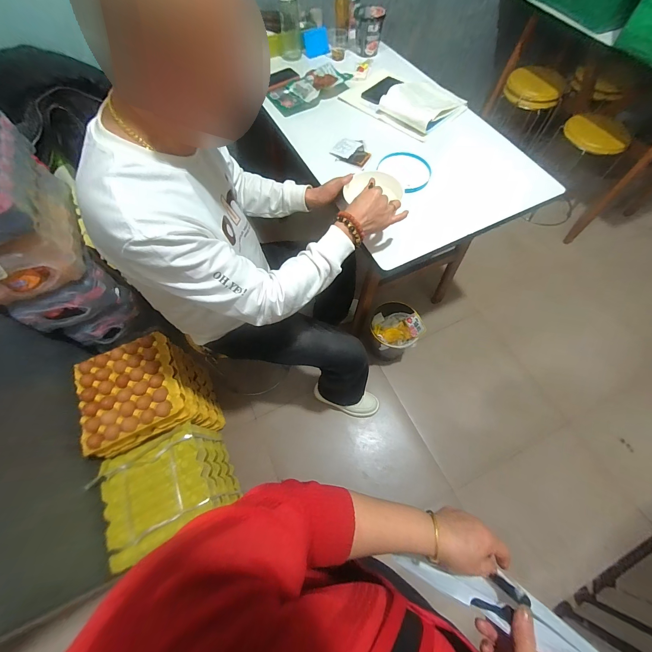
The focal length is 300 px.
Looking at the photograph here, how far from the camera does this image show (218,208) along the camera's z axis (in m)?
0.582

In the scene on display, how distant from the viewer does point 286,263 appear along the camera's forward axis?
2.035 ft

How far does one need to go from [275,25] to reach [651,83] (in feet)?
6.117

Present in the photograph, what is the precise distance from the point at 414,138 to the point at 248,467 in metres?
1.344

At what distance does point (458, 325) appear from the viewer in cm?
152.8

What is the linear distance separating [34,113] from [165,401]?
103.8 centimetres

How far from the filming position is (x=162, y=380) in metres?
0.939

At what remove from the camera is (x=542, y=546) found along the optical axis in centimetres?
116.9

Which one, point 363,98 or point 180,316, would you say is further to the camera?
point 363,98

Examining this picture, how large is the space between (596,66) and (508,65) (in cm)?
43.0

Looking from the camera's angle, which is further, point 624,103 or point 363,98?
point 624,103

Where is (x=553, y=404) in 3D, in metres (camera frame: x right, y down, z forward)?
(1.044, 0.360, 1.357)

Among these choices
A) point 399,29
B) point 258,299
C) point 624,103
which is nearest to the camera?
point 258,299

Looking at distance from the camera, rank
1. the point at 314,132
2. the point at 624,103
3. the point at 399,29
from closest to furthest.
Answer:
the point at 314,132 < the point at 399,29 < the point at 624,103

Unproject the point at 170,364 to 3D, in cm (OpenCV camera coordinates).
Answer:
(-52.6, 13.2, 100.0)

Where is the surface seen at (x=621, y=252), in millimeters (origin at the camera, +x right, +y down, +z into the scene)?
(1630, -408, 1634)

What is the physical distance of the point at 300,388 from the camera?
1.317 meters

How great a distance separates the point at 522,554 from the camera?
115.5 centimetres

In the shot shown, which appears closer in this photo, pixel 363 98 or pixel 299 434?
pixel 363 98

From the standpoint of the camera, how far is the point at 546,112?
5.324ft

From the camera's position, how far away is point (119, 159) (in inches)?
17.27

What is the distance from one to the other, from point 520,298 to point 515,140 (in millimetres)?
1053

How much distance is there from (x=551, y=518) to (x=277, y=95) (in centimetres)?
194.0
